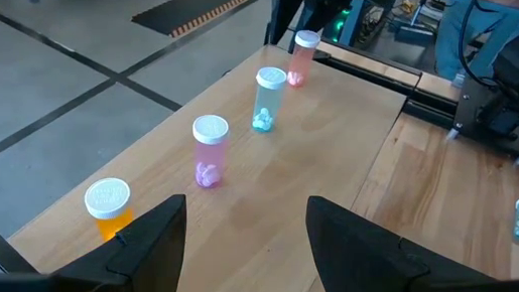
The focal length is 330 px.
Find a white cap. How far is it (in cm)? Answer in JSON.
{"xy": [107, 195], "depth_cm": 19.3}
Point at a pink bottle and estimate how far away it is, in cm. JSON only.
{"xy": [211, 128], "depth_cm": 24.2}
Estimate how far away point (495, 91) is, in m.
0.546
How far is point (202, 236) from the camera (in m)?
0.247
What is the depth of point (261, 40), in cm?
257.8
